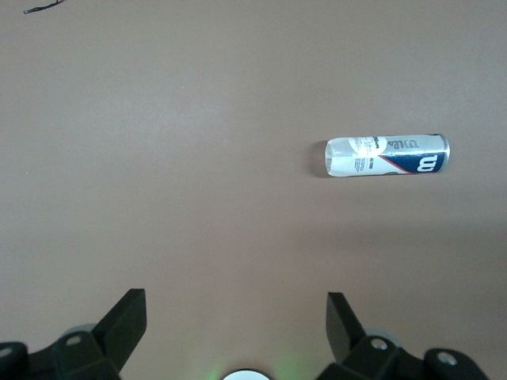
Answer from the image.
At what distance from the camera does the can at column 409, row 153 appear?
About 55.8 centimeters

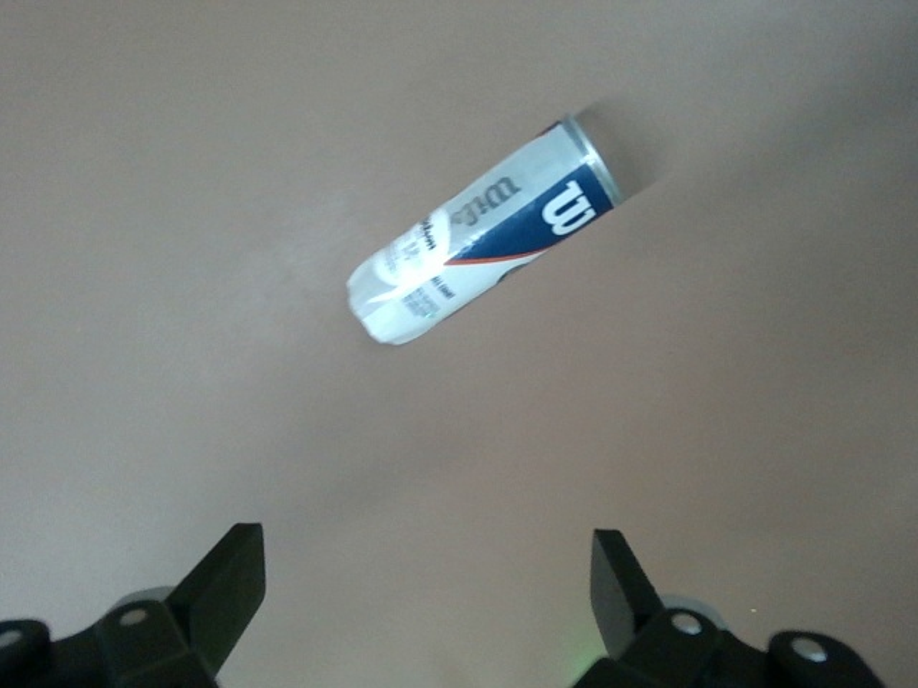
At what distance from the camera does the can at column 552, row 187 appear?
About 37.6 centimeters

